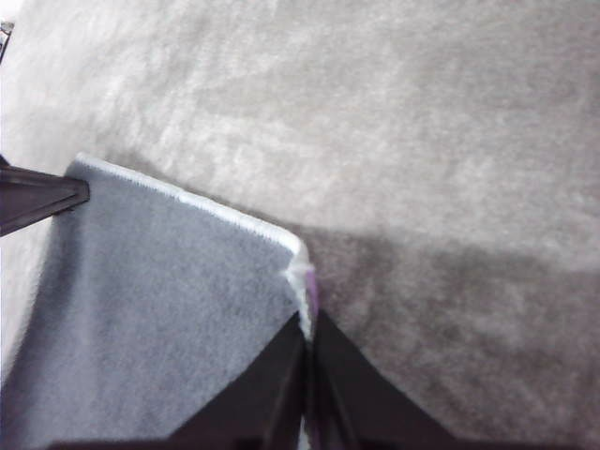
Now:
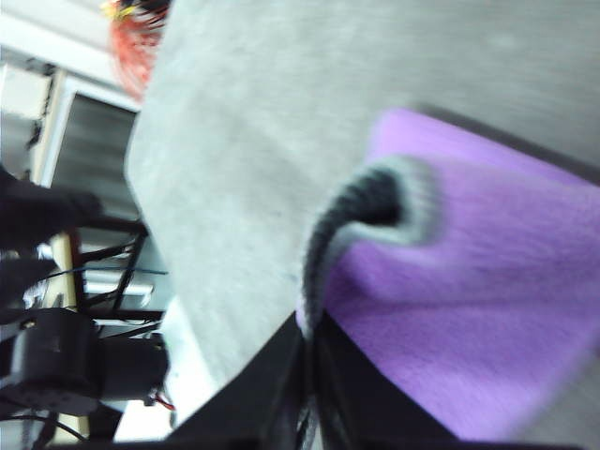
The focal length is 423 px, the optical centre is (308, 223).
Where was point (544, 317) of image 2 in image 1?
out of view
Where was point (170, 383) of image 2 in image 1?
out of view
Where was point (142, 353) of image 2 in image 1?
out of view
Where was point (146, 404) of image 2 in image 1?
out of view
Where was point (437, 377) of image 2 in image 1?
out of view
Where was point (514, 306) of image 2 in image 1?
out of view
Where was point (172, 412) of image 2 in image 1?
out of view
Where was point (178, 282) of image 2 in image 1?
out of view
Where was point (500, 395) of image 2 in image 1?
out of view
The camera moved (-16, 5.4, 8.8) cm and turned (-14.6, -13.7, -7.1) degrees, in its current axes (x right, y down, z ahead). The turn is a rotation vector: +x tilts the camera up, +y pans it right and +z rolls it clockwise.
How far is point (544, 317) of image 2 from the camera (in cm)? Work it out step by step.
In image 1: out of view, so can't triangulate
Depth by eye ≈ 14.9 cm
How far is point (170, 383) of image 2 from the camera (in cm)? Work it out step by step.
In image 1: out of view, so can't triangulate
Depth by eye ≈ 41.8 cm
